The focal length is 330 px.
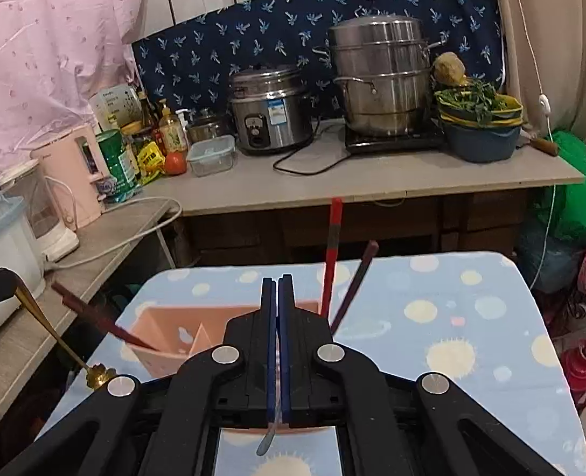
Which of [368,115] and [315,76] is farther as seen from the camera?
[315,76]

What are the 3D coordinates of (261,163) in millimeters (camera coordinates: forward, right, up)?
(962, -92, 217)

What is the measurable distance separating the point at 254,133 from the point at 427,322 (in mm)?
751

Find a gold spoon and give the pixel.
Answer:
(60, 337)

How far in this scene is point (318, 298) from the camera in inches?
19.88

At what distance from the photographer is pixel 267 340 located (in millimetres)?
87

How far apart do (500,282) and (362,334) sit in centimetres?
23.2

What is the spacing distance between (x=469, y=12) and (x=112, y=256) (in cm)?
126.5

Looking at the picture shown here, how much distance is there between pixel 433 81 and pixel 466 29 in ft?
0.932

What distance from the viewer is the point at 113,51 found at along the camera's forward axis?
99.0 centimetres

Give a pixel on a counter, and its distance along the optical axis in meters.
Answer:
(383, 178), 0.744 meters

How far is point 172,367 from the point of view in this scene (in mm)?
278

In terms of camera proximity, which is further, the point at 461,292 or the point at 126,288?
the point at 126,288

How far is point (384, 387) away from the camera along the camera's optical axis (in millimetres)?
65

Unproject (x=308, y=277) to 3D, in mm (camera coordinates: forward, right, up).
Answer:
(551, 25, -66)

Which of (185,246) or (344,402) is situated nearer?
(344,402)

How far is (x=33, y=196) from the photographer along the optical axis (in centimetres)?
61.4

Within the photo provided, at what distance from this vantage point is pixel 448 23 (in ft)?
2.914

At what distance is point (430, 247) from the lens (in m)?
0.926
